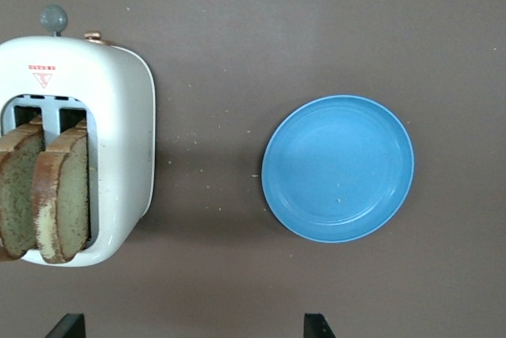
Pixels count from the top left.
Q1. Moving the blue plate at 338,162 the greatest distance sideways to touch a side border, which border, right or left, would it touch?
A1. Left

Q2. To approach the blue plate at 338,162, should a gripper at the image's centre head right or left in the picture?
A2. Right

